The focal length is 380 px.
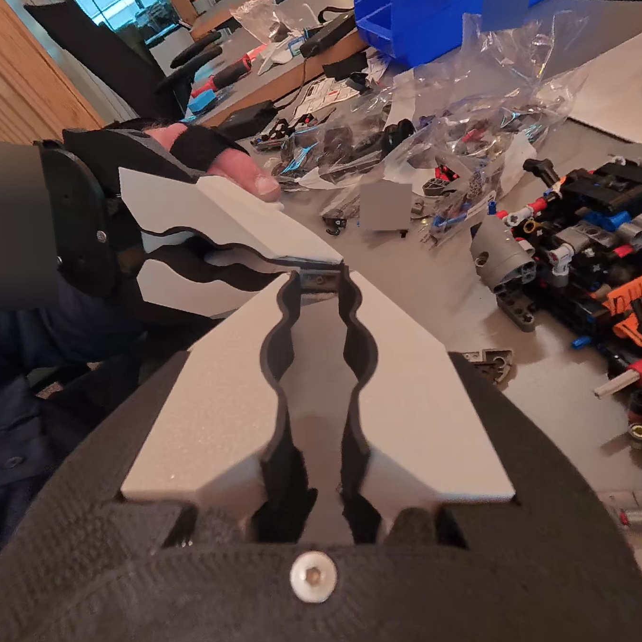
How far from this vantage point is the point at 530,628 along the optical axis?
0.05m

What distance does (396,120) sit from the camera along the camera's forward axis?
41.6cm

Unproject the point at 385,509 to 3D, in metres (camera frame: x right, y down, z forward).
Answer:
(0.012, 0.036, 0.074)

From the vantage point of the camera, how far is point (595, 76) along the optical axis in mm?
342

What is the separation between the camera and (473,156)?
28.0 centimetres

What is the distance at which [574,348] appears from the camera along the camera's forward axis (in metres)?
0.20

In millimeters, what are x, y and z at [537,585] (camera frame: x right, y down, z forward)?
(29, 36, 54)

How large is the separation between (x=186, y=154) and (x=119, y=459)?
0.16m

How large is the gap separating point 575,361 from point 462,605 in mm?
191

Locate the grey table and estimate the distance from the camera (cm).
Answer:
(431, 300), 26.7 cm

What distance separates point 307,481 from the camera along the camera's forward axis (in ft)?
0.72

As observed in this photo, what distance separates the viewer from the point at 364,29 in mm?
601

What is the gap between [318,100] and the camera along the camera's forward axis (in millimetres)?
633
